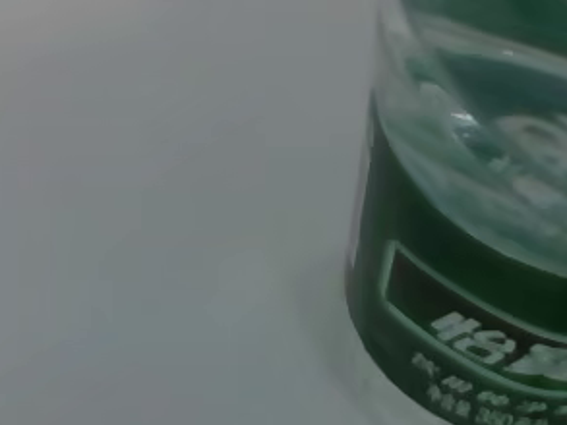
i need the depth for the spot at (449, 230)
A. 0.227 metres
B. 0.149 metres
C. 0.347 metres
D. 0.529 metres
B

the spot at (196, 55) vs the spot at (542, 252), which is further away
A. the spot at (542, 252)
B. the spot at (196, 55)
B

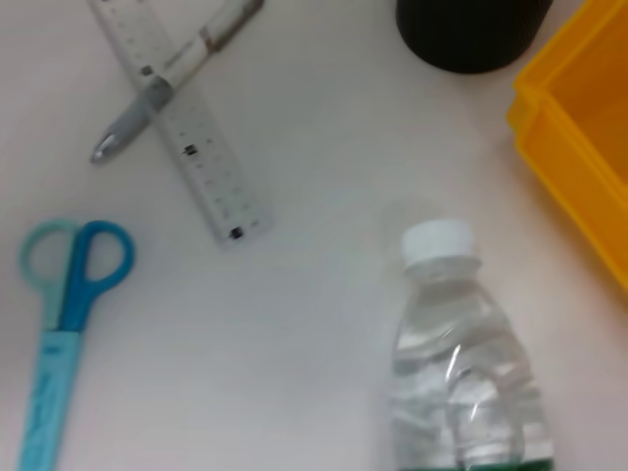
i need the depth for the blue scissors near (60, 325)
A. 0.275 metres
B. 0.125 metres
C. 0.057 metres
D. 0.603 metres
A

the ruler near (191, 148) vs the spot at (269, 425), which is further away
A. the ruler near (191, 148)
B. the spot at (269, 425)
A

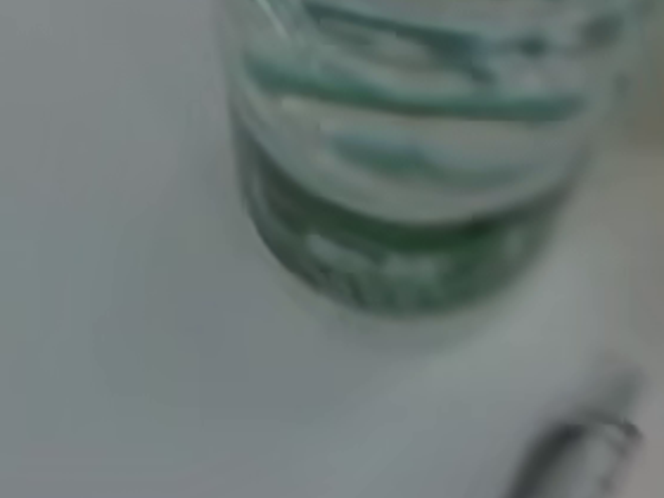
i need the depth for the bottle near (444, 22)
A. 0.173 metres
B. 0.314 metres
A

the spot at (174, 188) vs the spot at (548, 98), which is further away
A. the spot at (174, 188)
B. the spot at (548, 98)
A

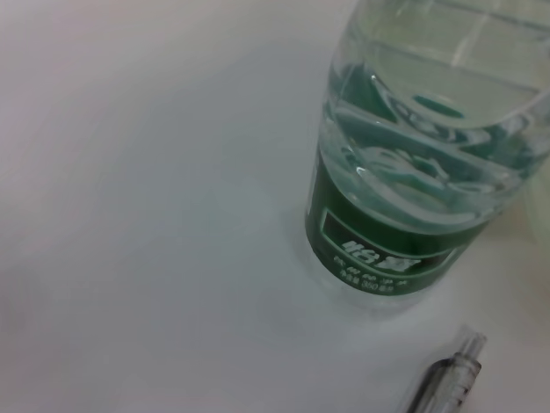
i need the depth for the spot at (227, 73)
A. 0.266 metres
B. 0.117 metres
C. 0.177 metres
A

